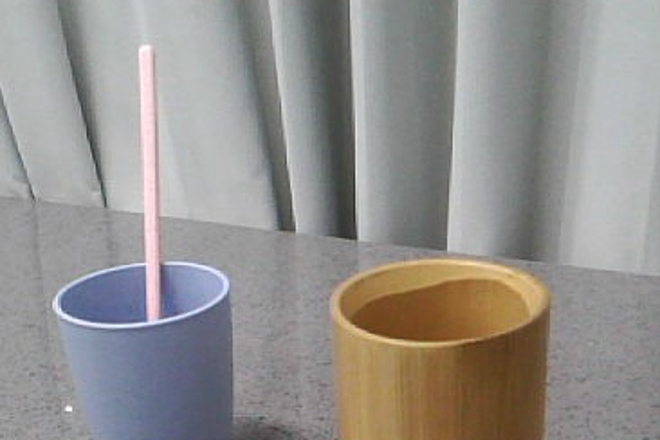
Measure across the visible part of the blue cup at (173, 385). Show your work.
Actual size ≈ 6.8 cm
Edge pixels: (79, 394), (231, 380)
Size in pixels = √((231 − 79)² + (394 − 380)²) = 153 px
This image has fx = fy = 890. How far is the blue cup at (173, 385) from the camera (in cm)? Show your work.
Distance from the camera = focal length × actual size / size in pixels = 890 × 6.8 / 153 = 39.6 cm
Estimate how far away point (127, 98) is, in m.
0.842
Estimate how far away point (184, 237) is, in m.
0.806
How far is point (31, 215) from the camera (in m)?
0.882
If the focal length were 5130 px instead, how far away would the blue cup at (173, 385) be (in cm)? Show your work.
Distance from the camera = focal length × actual size / size in pixels = 5130 × 6.8 / 153 = 228.0 cm
